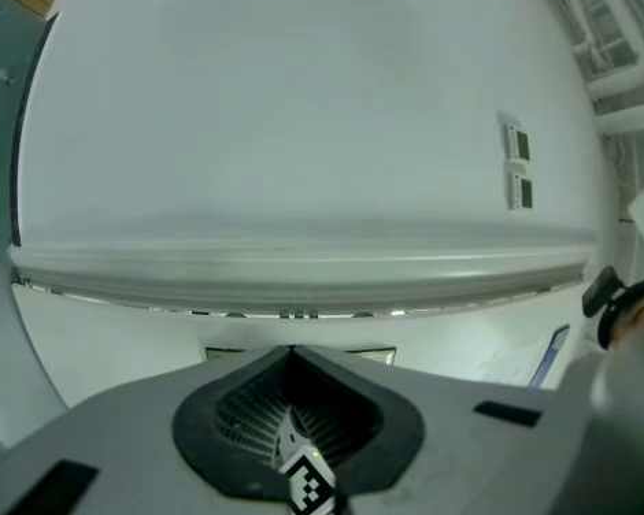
distance from camera to point (96, 239)?
[A] 44.3 centimeters [B] 26.7 centimeters
-> [B]
How much distance separates the camera from point (388, 110)?
[A] 30.5 centimeters [B] 7.7 centimeters [C] 12.2 centimeters [D] 19.3 centimeters
-> [A]
Depth of point (378, 108) from the viewer?
[A] 30.3 centimeters [B] 21.1 centimeters
-> [A]
Estimate depth: point (133, 125).
[A] 24.2 centimeters [B] 11.1 centimeters [C] 16.4 centimeters
-> [A]
How far away from the viewer does point (254, 110) sit?
[A] 27.6 centimeters [B] 57.9 centimeters
-> [A]
distance camera point (159, 262)
[A] 28.9 centimeters [B] 19.7 centimeters
-> [A]
Where along the depth axis is point (319, 144), counting from the camera?
[A] 44.1 centimeters [B] 20.9 centimeters [C] 30.3 centimeters
-> [C]
